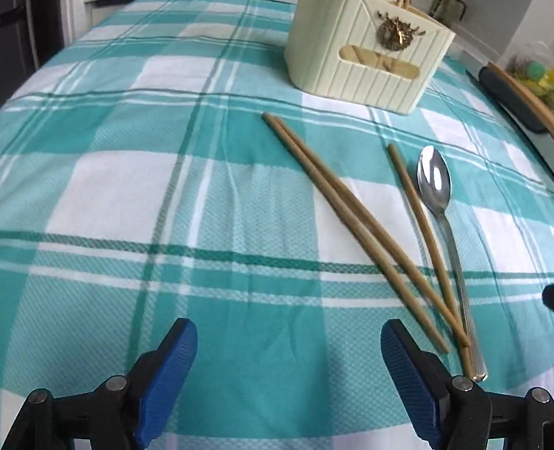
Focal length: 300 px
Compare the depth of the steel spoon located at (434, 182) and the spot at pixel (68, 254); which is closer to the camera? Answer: The spot at pixel (68, 254) is closest.
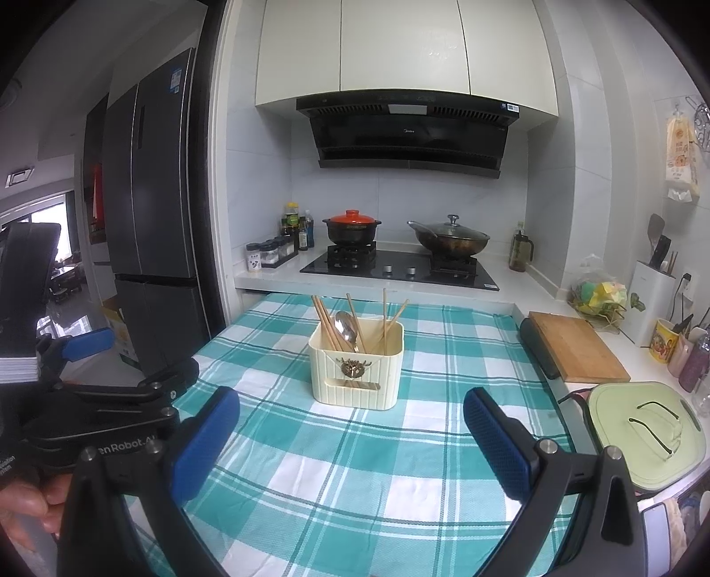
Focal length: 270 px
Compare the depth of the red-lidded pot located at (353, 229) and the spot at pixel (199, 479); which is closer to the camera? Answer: The spot at pixel (199, 479) is closest.
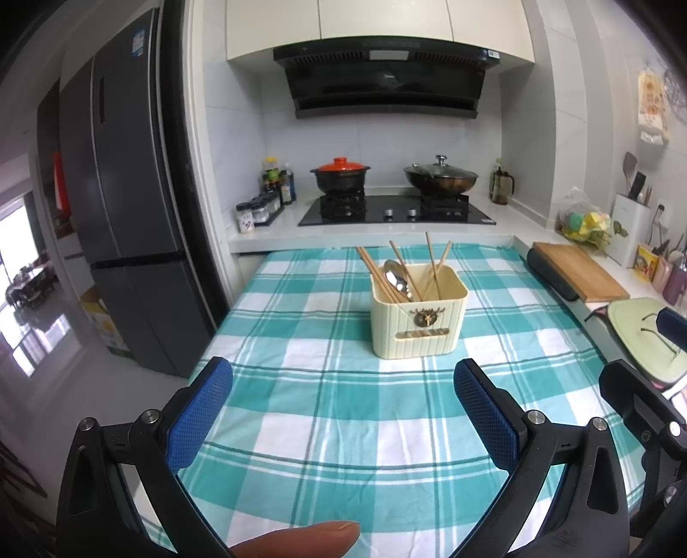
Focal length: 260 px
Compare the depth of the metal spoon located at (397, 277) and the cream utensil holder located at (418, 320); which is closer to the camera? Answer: The cream utensil holder is closest.
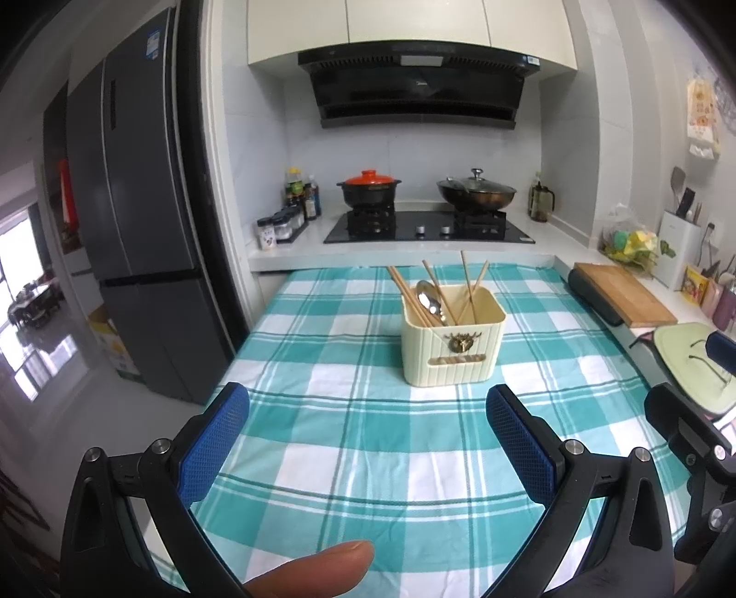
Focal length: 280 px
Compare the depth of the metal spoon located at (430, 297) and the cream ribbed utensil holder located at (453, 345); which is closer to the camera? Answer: The cream ribbed utensil holder is closest.
